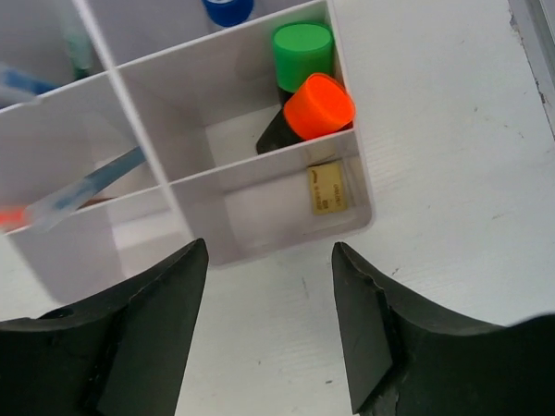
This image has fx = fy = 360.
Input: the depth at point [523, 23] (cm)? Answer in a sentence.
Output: I'd say 24.2 cm.
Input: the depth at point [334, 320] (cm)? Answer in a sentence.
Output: I'd say 25.6 cm.
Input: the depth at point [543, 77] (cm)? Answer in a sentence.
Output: I'd say 24.1 cm.
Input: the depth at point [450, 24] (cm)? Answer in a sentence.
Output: I'd say 24.4 cm.
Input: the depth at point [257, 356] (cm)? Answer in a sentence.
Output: I'd say 26.4 cm.
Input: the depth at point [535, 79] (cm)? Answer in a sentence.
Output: I'd say 23.9 cm.
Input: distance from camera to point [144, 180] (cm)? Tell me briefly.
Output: Estimated at 27.4 cm.
